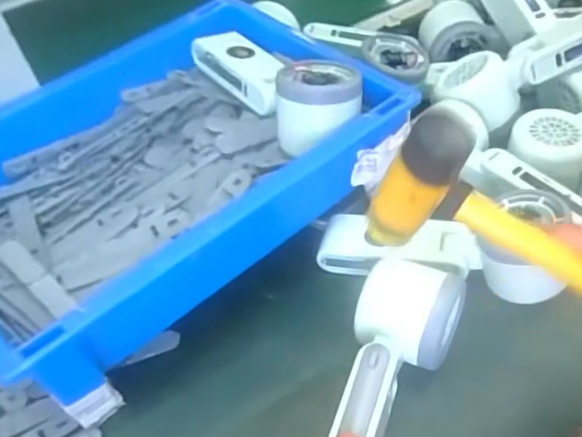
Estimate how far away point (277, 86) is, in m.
0.413
